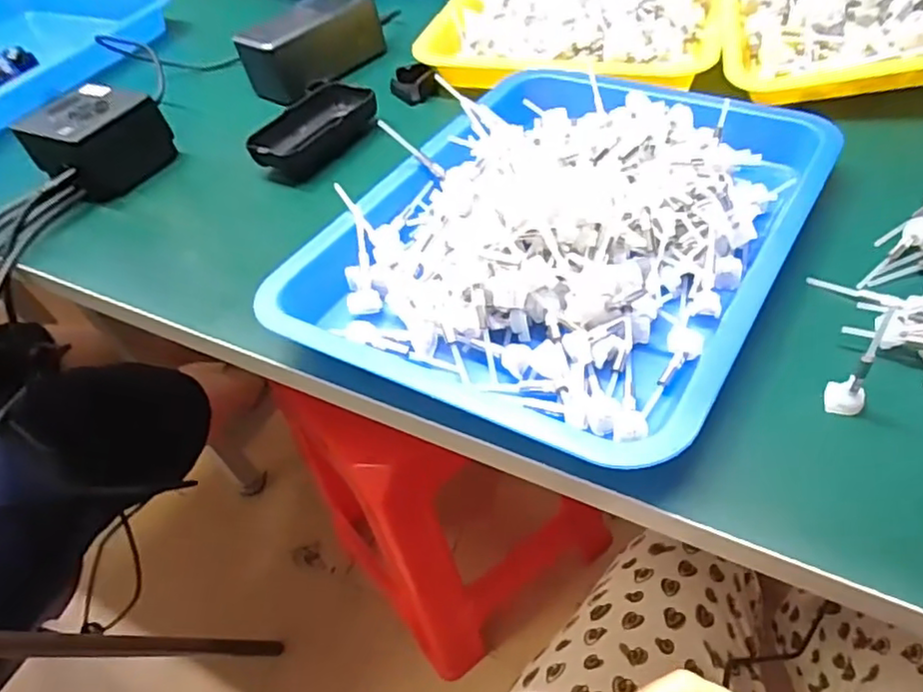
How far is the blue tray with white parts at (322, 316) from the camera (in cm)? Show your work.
Edge pixels: (268, 275), (690, 444)
Actual size: about 28.0 cm
Size in the image = sqrt((690 - 268)^2 + (444 - 275)^2) = 455 px
Focal length: about 630 px
Distance = focal length * actual size / size in the image = 630 * 28.0 / 455 = 38.8 cm
